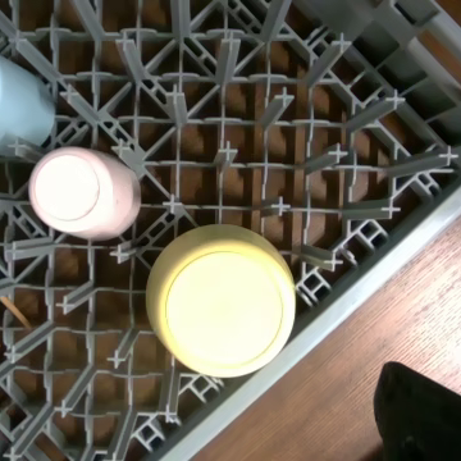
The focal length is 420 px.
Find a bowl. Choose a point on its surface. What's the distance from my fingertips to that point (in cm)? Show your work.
Where the fingertips would meet: at (174, 382), depth: about 9.5 cm
Bowl: at (220, 299), depth: about 29.2 cm
Forward = object depth - fingertip depth = 29.2 - 9.5 = 19.7 cm
Right of the fingertips: about 3.2 cm
Down from the fingertips: about 1.4 cm
Straight-line distance = sqrt(forward^2 + right^2 + down^2) = sqrt(19.7^2 + 3.2^2 + 1.4^2) = 20.0 cm
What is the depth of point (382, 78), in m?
0.356
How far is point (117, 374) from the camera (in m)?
0.373
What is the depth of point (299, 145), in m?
0.371
